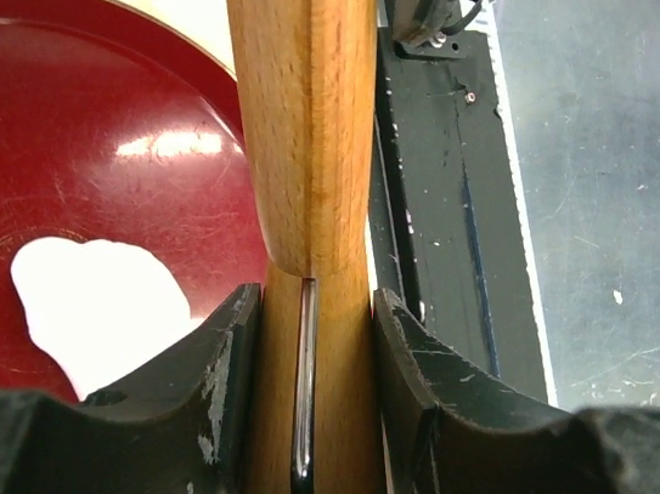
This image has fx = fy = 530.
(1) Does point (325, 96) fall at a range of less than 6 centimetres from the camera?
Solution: no
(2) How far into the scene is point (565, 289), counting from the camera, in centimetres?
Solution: roughly 46.3 centimetres
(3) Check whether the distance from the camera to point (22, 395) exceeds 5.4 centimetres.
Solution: no
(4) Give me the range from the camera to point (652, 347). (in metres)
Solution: roughly 0.523 metres
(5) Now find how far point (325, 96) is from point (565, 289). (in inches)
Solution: roughly 16.9 inches
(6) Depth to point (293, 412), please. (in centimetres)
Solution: roughly 9.9 centimetres
